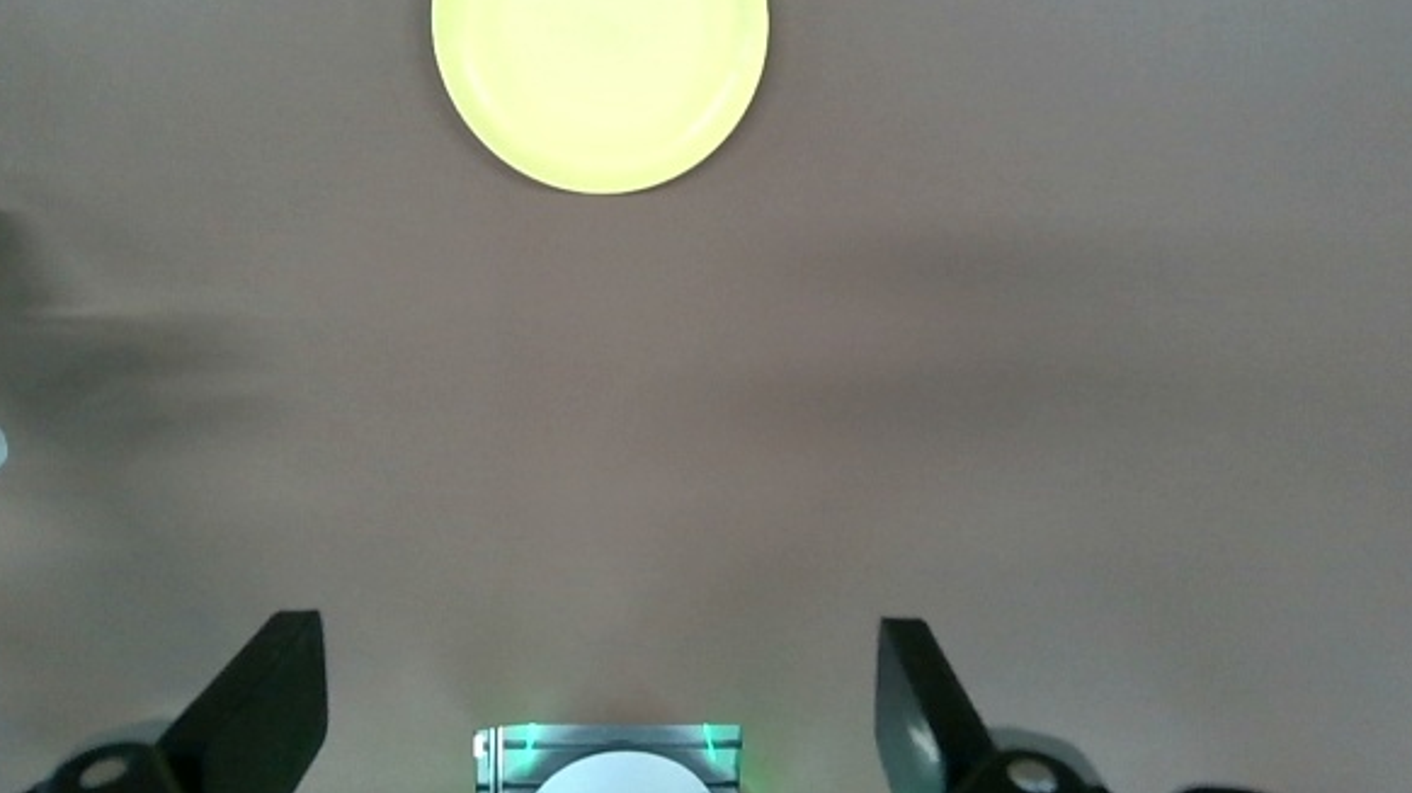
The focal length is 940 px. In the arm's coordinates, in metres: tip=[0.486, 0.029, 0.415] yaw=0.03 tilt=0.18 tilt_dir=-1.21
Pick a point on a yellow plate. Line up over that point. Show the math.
Yellow plate: pixel (600, 15)
Where the gripper would land: (607, 205)
Error right in the image ~ -0.001 m
Error up in the image ~ 0.109 m
Image right, in the arm's axes = (cos(yaw), sin(yaw)) = (cos(0.03), sin(0.03)) = (1.000, 0.030)
Image up, in the arm's axes = (-sin(yaw), cos(yaw)) = (-0.030, 1.000)
Move = error right * image right + error up * image up = -0.001 * (1.000, 0.030) + 0.109 * (-0.030, 1.000) = (-0.004, 0.109) m
New position = tip + move = (0.486, 0.029) + (-0.004, 0.109) = (0.482, 0.138) m
Length of the move = sqrt((-0.004)**2 + 0.109**2) = 0.109 m
Already lined up (within 0.02 m)? 0.109 >= 0.02, so no
